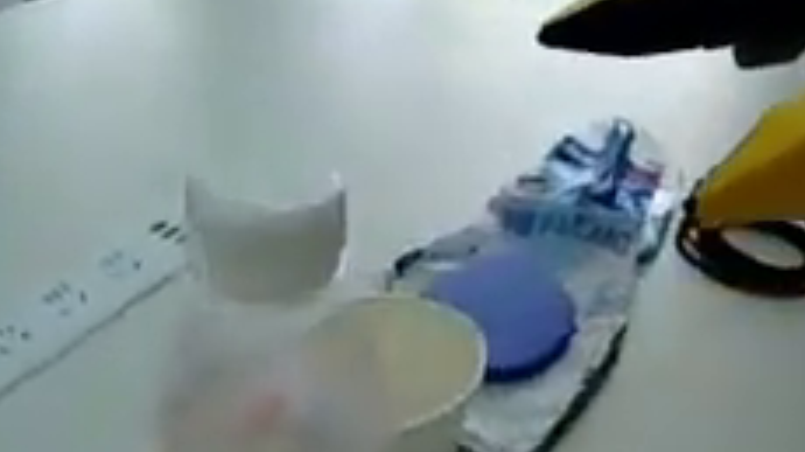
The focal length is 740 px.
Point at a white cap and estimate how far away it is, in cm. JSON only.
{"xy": [260, 254], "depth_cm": 13.7}
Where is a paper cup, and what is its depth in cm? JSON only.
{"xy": [425, 345], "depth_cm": 25.9}
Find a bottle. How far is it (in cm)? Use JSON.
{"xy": [274, 404], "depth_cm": 15.1}
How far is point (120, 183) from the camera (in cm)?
48.5
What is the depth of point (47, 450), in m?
0.281
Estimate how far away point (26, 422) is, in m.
0.291
